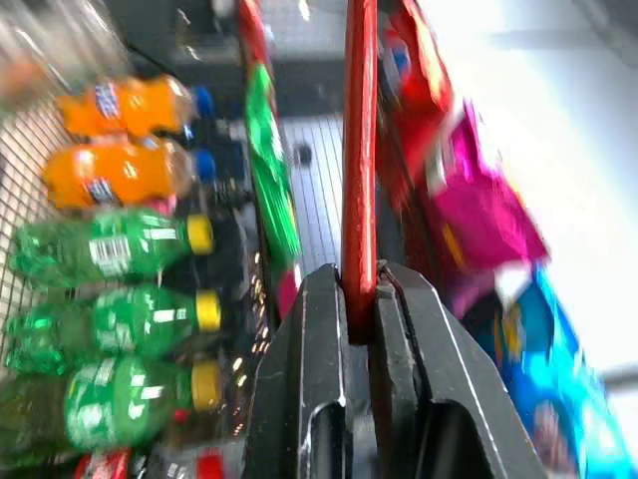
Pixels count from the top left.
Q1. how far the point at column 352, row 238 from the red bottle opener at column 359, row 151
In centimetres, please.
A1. 1.8 centimetres

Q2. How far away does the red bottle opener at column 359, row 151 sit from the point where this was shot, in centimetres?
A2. 8.2 centimetres

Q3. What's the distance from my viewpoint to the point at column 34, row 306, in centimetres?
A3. 33.3 centimetres

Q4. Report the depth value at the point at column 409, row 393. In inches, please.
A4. 2.4 inches

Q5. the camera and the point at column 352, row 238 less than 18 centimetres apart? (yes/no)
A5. Yes

